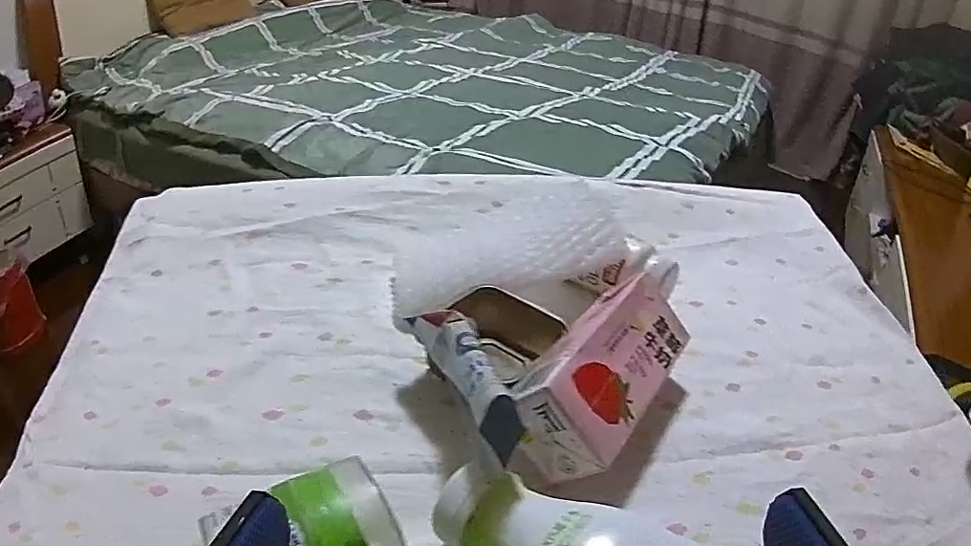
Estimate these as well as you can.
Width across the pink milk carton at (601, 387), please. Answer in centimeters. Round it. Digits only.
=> 5
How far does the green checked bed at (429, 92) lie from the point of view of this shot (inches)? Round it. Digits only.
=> 54
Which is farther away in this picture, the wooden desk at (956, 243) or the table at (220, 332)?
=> wooden desk
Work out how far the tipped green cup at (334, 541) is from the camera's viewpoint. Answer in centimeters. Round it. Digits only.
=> 19
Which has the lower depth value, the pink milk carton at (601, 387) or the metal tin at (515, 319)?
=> pink milk carton
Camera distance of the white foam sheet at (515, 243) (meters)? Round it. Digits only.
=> 0.37
